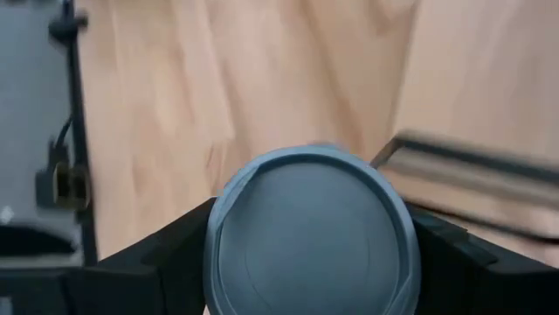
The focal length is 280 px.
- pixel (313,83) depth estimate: 35.6 cm
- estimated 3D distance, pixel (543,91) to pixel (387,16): 24.0 cm
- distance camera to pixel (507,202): 29.9 cm
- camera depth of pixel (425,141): 14.5 cm
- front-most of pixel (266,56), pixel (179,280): pixel (179,280)
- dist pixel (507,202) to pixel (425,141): 23.6 cm
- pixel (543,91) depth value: 17.7 cm
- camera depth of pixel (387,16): 36.7 cm
